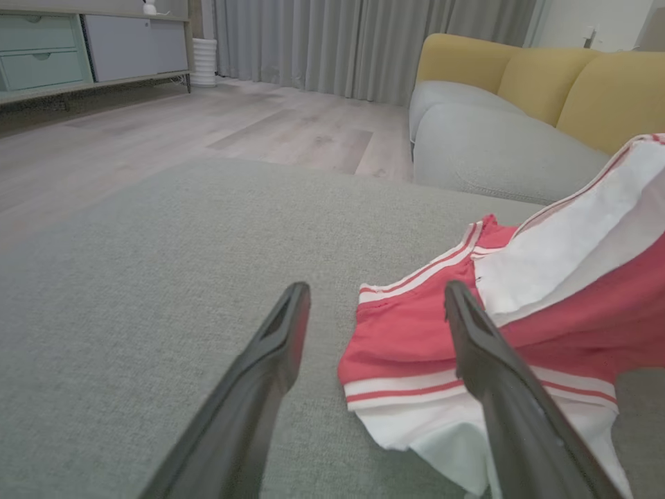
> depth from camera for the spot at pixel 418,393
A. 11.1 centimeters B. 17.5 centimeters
B.
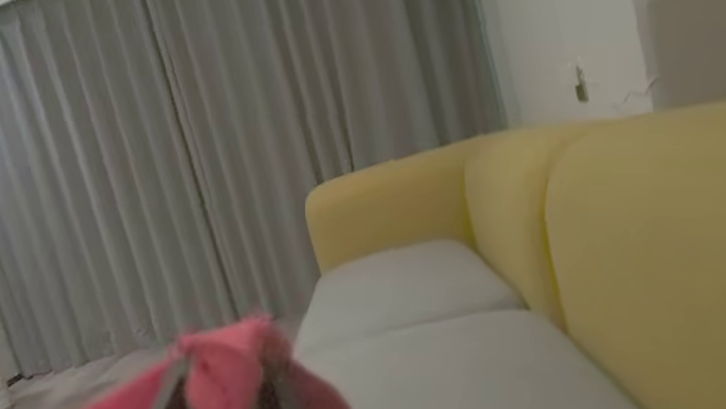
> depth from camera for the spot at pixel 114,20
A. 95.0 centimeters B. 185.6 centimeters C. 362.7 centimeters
C.
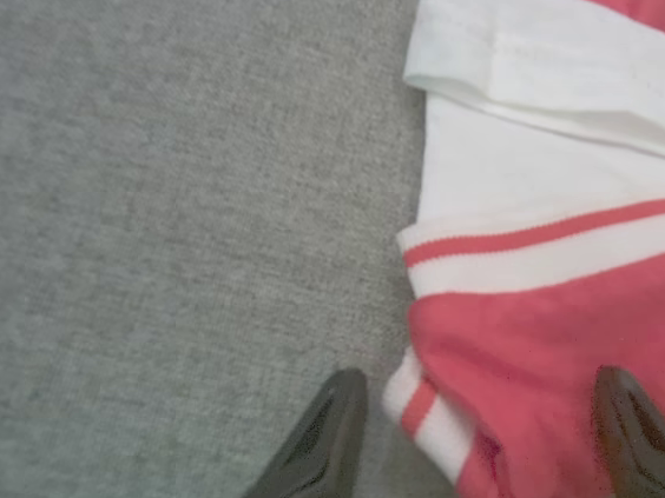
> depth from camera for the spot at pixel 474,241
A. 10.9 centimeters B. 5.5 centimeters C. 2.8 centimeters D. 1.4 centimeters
A.
